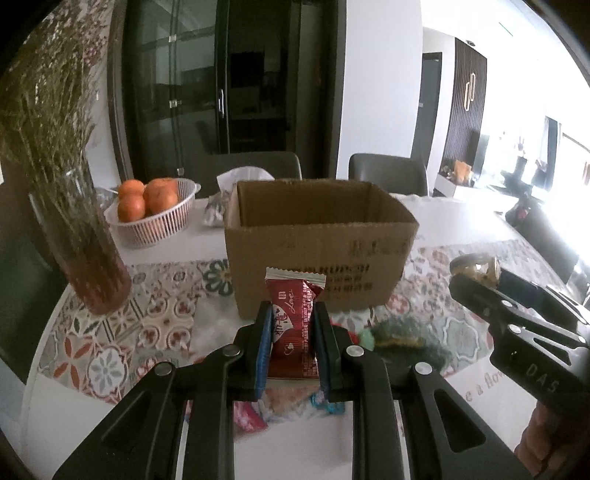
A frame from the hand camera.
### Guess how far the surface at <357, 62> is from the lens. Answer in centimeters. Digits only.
102.0

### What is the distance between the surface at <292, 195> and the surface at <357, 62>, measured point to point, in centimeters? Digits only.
135.1

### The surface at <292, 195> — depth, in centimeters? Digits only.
36.1

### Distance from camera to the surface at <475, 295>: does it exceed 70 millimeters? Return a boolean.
True

